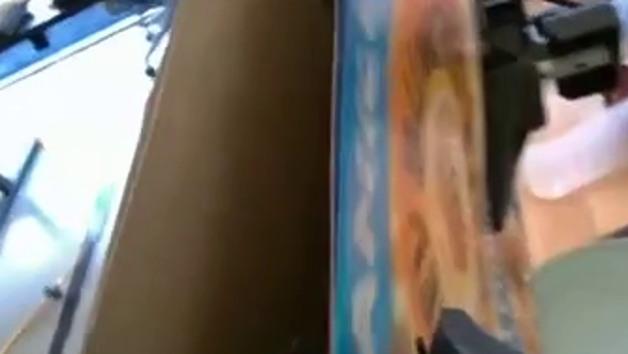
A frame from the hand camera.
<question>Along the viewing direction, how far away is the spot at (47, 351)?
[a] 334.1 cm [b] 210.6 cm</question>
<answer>b</answer>
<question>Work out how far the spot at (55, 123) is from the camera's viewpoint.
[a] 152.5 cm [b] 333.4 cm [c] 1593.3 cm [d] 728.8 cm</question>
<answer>b</answer>
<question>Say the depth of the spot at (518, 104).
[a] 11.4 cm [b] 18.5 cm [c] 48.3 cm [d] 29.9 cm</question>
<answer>d</answer>
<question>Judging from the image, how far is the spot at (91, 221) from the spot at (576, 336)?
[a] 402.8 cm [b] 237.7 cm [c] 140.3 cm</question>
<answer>b</answer>
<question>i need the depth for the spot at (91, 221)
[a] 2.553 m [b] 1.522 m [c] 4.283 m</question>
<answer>a</answer>
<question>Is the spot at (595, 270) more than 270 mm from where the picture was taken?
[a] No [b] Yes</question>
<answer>b</answer>
